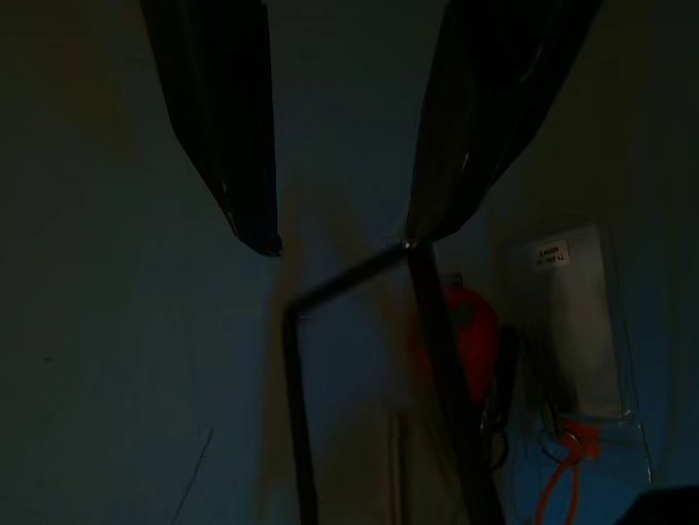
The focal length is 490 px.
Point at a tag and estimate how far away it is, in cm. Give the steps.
Position in the image: (547, 255)
Endpoints: (533, 258), (568, 251)
Size in pixels = √((568 − 533)² + (258 − 251)²) = 36 px
Physical size ≈ 1.8 cm
Distance = focal length × physical size ÷ size in pixels = 490 × 1.8 ÷ 36 = 24.5 cm
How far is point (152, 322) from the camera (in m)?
0.182
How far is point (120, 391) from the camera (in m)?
0.173
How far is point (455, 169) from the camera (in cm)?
8.2
